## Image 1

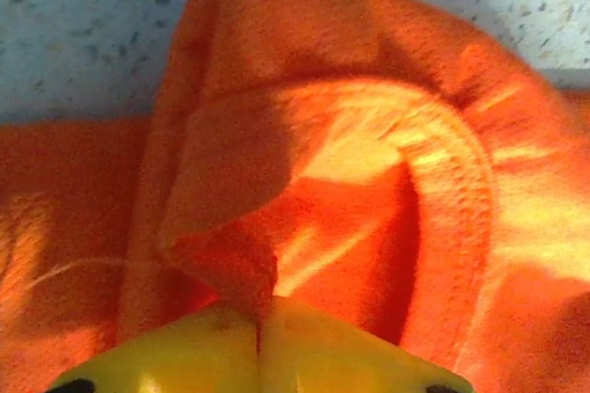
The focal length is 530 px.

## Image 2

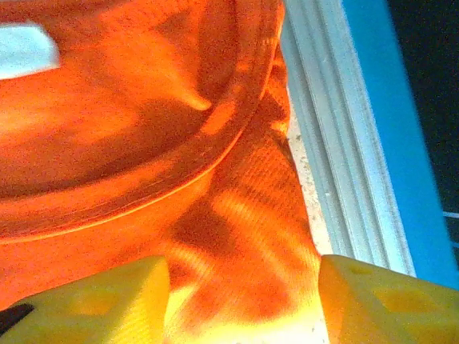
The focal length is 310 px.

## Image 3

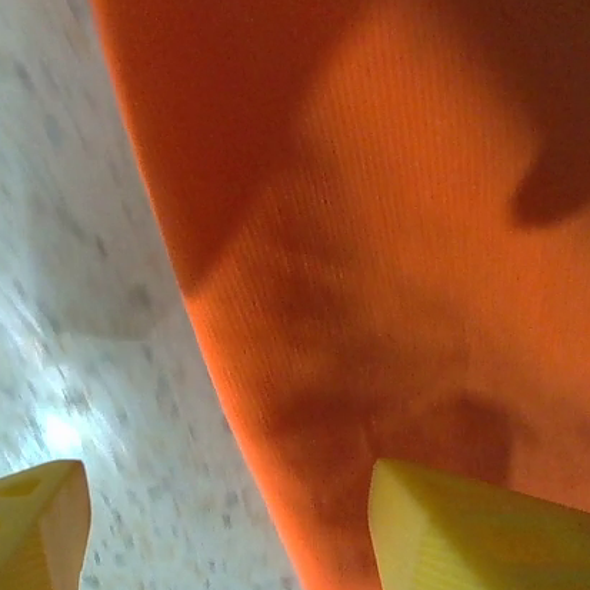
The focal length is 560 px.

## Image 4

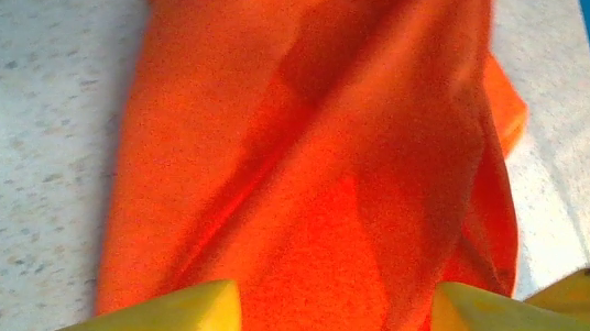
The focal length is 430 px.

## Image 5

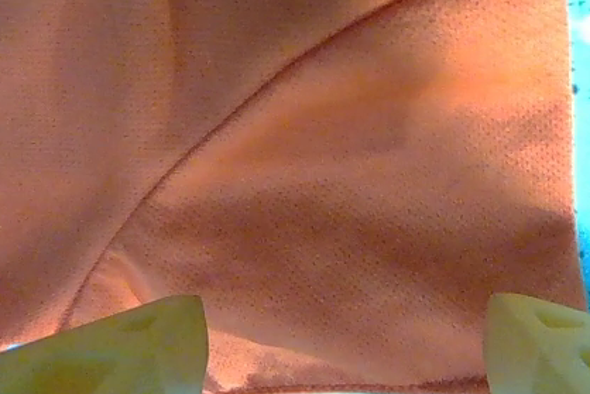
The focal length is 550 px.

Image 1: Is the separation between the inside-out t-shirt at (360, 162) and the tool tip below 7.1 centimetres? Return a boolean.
True
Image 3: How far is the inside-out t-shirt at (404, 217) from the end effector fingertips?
~5.8 centimetres
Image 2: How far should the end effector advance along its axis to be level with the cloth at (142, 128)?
~4.0 centimetres
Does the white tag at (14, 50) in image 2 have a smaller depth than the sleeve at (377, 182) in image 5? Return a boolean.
True
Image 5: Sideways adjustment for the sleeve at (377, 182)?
Right by 0.9 centimetres
